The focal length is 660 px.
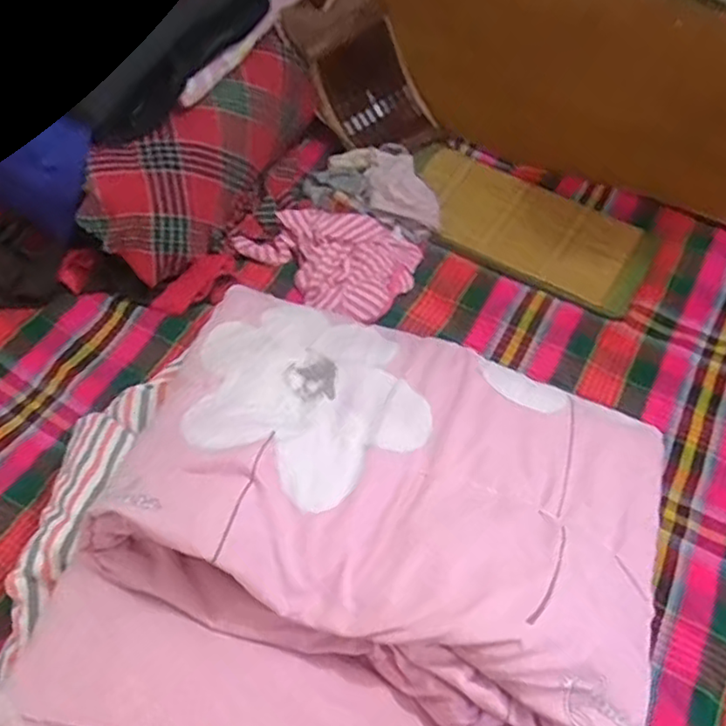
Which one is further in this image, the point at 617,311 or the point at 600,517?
the point at 617,311

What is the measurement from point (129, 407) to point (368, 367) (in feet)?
1.05

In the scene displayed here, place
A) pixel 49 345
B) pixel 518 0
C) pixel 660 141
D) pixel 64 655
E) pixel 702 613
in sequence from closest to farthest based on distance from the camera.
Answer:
pixel 64 655
pixel 702 613
pixel 49 345
pixel 518 0
pixel 660 141

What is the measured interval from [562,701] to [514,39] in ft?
3.77

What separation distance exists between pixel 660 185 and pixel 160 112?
1023 mm

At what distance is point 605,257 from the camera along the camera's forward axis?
3.651ft

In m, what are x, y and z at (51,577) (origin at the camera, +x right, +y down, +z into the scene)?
(-0.324, 0.223, 0.688)

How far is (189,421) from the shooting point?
643mm

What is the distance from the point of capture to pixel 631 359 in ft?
3.34

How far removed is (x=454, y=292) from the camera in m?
1.10

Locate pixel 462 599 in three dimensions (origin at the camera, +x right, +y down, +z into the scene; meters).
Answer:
(0.088, 0.207, 0.579)

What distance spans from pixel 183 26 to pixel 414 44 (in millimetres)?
562

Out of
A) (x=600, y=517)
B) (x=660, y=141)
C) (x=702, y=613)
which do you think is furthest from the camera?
(x=660, y=141)

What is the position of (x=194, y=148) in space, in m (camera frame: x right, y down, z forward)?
(-0.263, -0.334, 1.030)

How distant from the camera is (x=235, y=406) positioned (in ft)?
2.19

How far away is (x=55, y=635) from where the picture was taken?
1.820ft

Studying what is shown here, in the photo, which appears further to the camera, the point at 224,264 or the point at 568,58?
the point at 568,58

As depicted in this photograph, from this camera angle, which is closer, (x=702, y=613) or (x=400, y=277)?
(x=702, y=613)

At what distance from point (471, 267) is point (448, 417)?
0.47m

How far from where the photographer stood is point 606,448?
2.528ft

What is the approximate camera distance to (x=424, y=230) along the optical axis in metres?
1.15

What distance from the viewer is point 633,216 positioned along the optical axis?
1.23 metres

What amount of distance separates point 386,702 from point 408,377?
32.9 centimetres
